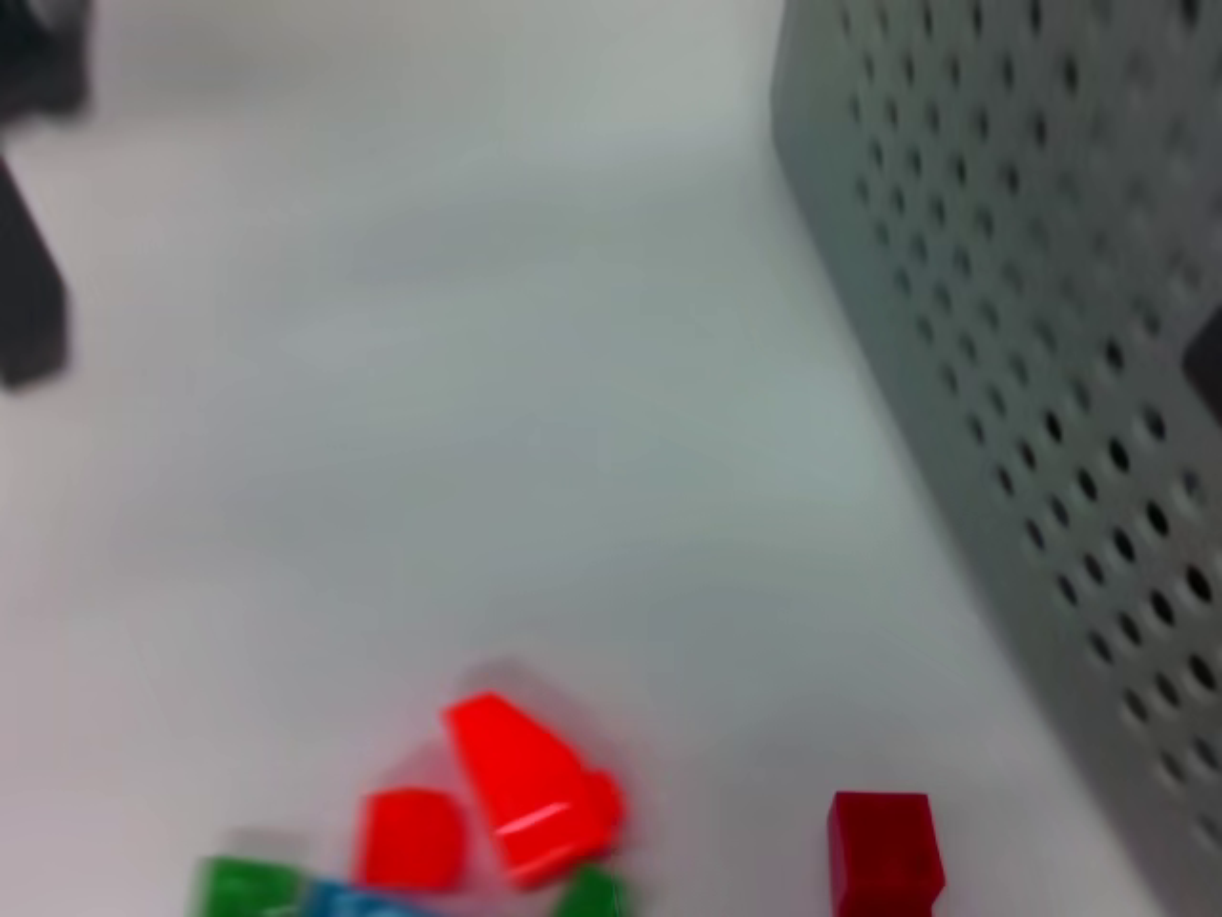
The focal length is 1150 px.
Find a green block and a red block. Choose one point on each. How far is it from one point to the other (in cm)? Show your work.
Green block: pixel (235, 887), depth ≈ 19.5 cm
Red block: pixel (888, 874), depth ≈ 19.2 cm
Offset in the image plane ≈ 10.9 cm
Depth offset = 19.5 - 19.2 = 0.3 cm
Total distance = sqrt(offset in the image plane^2 + depth offset^2) = sqrt(10.9^2 + 0.3^2) = 10.9 cm
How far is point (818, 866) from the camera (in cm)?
20.8
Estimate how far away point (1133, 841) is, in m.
0.200
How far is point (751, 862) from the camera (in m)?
0.208
